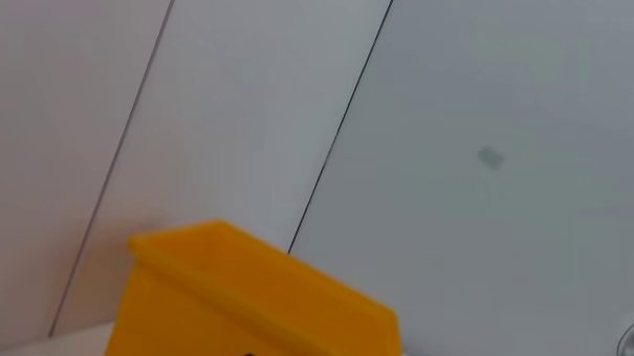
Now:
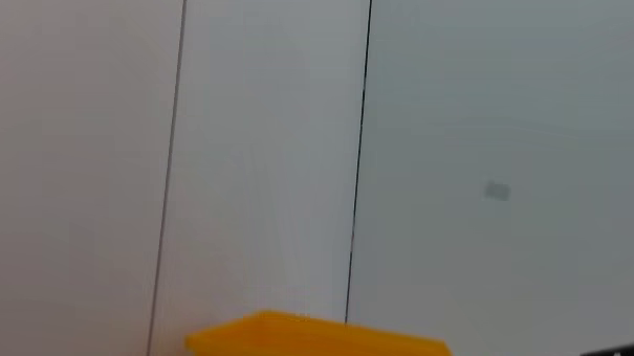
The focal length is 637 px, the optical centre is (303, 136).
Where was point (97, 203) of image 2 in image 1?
[65, 74]
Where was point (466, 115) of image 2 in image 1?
[487, 69]
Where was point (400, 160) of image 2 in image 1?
[402, 94]
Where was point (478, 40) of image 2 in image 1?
out of view
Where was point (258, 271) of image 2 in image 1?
[223, 175]
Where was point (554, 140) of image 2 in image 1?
[568, 124]
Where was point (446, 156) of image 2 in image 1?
[451, 105]
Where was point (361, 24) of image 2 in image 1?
out of view
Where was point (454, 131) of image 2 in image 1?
[468, 81]
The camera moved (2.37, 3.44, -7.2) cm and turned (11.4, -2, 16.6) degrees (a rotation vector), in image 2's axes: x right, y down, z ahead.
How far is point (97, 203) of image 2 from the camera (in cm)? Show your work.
In image 1: (65, 74)
Lens distortion: small
Without the rotation = (65, 74) rotated by (-11.4, 2, -16.6) degrees = (98, 267)
Shift in y = 267 − 203 = 64 px
Pixels from centre = 267 − 136 = 131 px
Depth = (focal length × move down − pixels from centre × move ahead) / shift = (637 × 3.44 − 131 × (-7.2)) / 64 = (2191.28 − (-943.2)) / 64 = 3134.48 / 64 = 49.0 cm
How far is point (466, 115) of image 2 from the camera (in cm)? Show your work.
In image 1: (487, 69)
Lens distortion: small
Without the rotation = (487, 69) rotated by (-11.4, 2, -16.6) degrees = (501, 141)
Shift in x = 501 − 466 = 35 px
Pixels from centre = 501 − 303 = 198 px
Depth = (focal length × move right − pixels from centre × move ahead) / shift = (637 × 2.37 − 198 × (-7.2)) / 35 = (1509.69 − (-1425.6)) / 35 = 2935.29 / 35 = 83.9 cm
